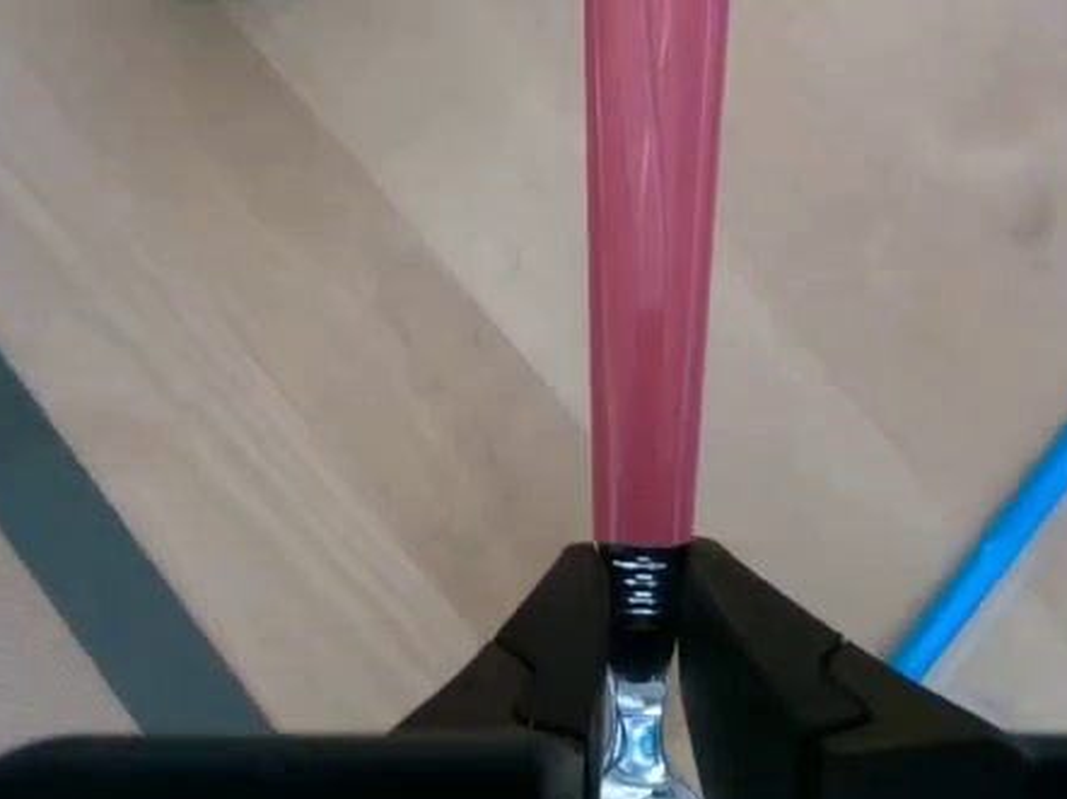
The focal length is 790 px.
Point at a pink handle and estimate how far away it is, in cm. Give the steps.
Position in the image: (628, 206)
Opposite edges: (590, 272), (708, 272)
Span in pixels = 708 − 590 = 118 px
Real span ≈ 1.4 cm
Depth = focal length × real span ÷ span in pixels = 790 × 1.4 ÷ 118 = 9.4 cm
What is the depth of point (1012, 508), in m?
0.16
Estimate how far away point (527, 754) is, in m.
0.04
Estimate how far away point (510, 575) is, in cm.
17.0
